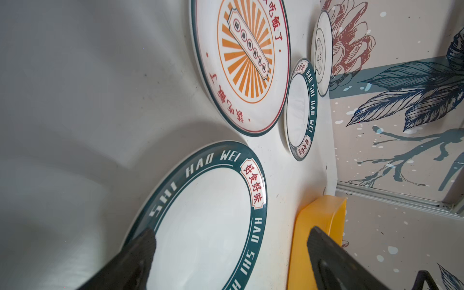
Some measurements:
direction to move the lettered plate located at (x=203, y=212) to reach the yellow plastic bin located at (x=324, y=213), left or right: right
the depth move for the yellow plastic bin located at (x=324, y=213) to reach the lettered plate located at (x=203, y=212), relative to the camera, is closer
